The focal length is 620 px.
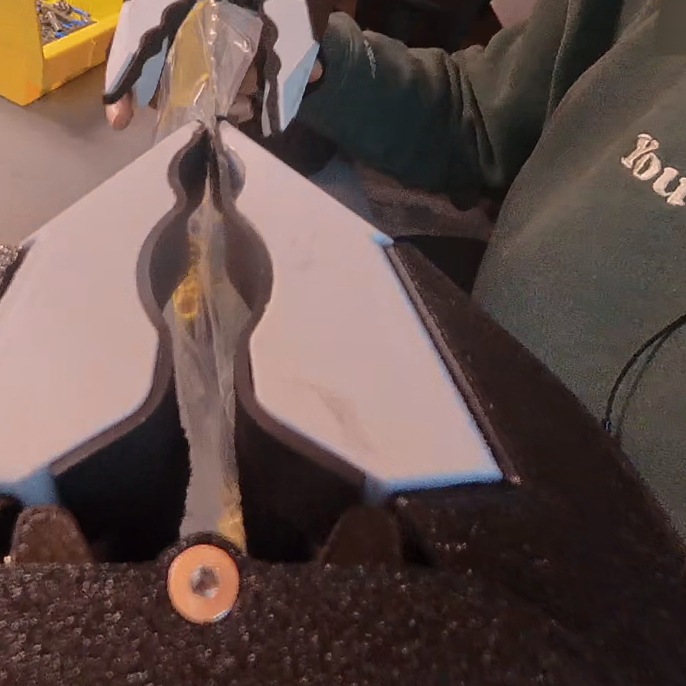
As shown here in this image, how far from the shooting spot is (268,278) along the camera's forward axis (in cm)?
9.5

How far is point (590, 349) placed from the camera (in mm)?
312

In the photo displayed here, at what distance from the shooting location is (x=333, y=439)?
74mm

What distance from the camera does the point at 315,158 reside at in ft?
1.643

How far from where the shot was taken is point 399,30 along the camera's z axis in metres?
1.055

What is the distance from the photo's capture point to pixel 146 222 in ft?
0.313

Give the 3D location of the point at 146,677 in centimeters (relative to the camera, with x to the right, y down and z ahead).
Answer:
(-1.6, 2.4, 5.2)

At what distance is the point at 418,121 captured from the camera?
48.1cm

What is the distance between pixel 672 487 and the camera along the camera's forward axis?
0.274 meters

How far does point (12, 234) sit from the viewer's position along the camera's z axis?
0.327 m
